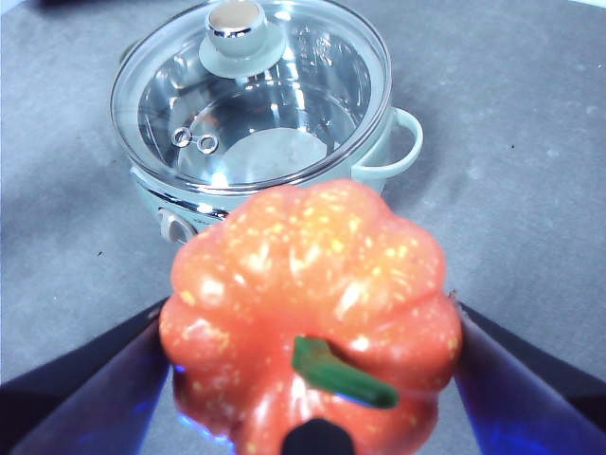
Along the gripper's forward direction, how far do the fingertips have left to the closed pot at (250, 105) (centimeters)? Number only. 39.6
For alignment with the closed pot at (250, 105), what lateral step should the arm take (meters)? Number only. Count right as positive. -0.068
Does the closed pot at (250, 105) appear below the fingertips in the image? no
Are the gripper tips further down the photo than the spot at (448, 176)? yes
